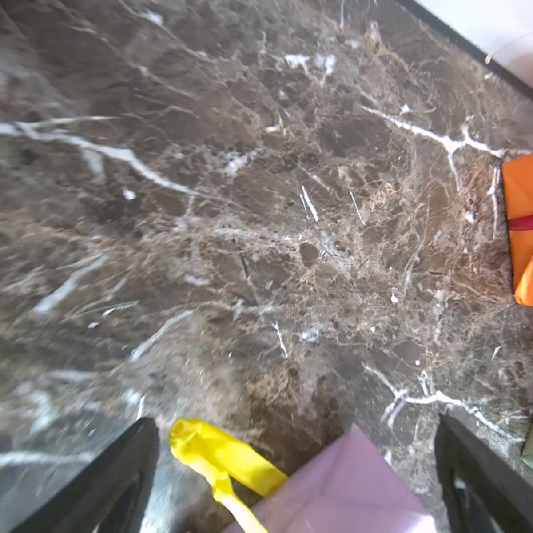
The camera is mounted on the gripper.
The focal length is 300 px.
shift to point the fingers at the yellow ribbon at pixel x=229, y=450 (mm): 40 to the left, 87 down
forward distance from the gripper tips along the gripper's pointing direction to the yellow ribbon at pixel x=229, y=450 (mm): 52
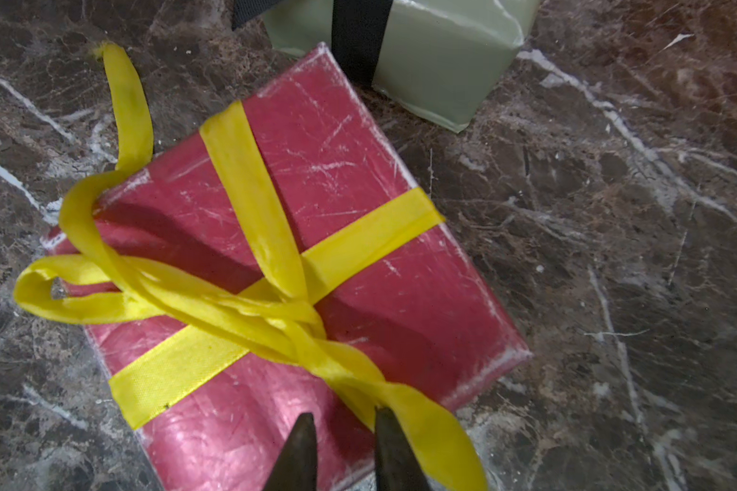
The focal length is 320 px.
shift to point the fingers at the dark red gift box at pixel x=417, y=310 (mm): 24 to the right, 21 up
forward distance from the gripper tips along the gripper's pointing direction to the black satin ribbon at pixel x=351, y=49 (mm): 121
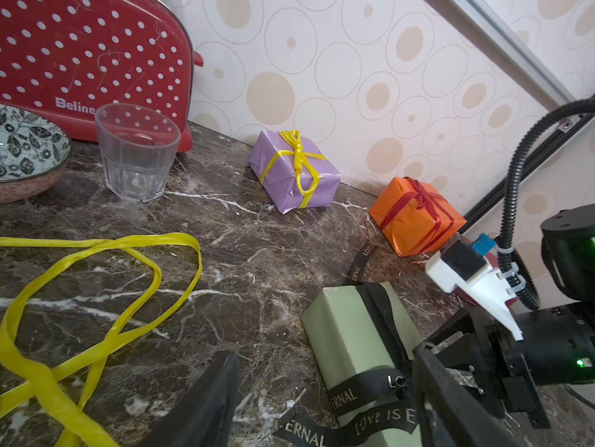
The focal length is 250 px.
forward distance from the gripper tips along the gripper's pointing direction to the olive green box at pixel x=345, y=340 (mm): 128
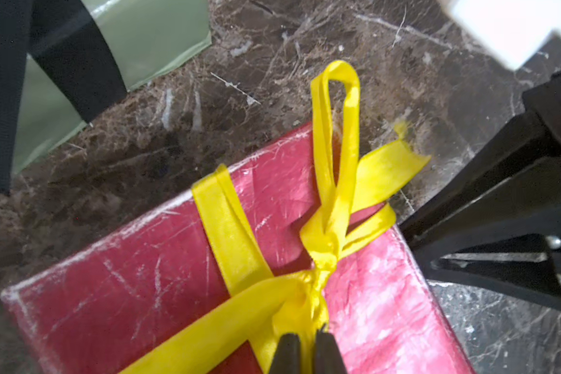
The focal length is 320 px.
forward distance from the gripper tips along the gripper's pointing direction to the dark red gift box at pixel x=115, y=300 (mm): 14
